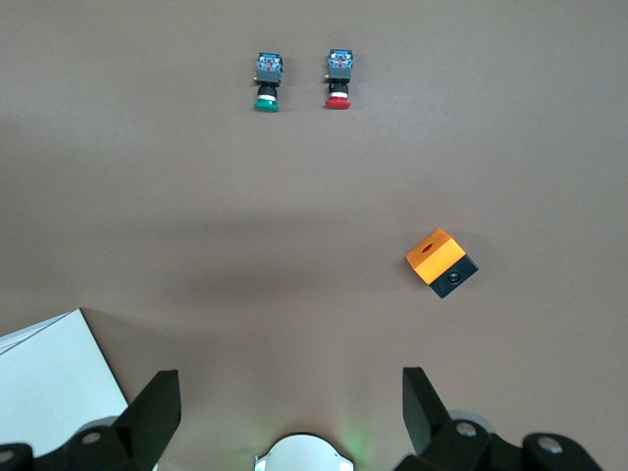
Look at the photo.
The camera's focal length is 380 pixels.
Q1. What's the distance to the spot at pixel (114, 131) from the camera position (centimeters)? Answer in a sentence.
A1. The spot at pixel (114, 131) appears at a camera distance of 61.5 cm.

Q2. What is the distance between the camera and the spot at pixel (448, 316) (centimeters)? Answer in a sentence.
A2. The spot at pixel (448, 316) appears at a camera distance of 65.4 cm.

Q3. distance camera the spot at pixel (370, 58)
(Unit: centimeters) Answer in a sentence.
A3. Looking through the camera, the spot at pixel (370, 58) is about 57.0 cm away.

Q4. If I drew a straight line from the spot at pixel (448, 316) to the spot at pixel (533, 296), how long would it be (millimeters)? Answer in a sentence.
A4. The spot at pixel (448, 316) and the spot at pixel (533, 296) sit about 144 mm from each other.

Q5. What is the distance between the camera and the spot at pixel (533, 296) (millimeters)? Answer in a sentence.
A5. The z-distance from the camera to the spot at pixel (533, 296) is 638 mm.

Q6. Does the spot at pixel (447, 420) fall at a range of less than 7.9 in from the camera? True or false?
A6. true

